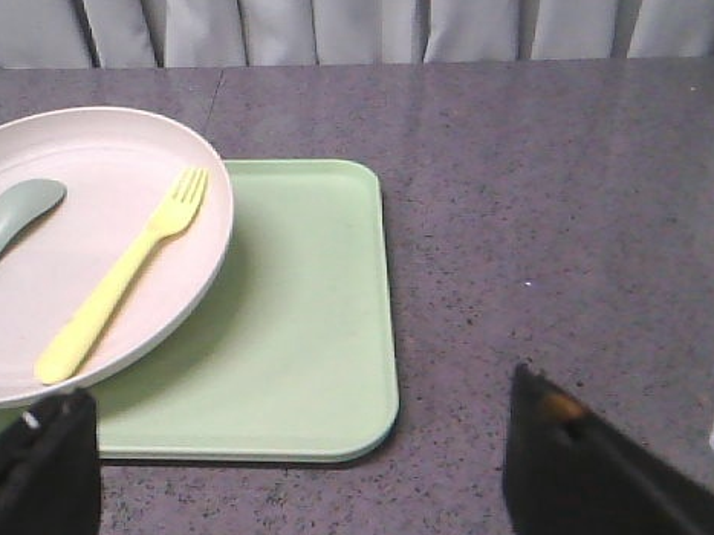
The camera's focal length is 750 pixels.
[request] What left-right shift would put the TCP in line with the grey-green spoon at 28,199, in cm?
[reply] It comes to 17.9 centimetres to the left.
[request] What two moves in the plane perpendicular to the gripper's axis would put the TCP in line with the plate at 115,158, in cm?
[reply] Move 12.4 centimetres to the left and 6.4 centimetres down.
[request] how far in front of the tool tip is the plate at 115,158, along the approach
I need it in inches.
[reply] Roughly 16.4 inches ahead of the tips.
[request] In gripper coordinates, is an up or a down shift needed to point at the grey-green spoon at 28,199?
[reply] Shift down.
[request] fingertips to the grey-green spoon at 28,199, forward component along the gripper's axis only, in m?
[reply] Close to 0.392 metres.
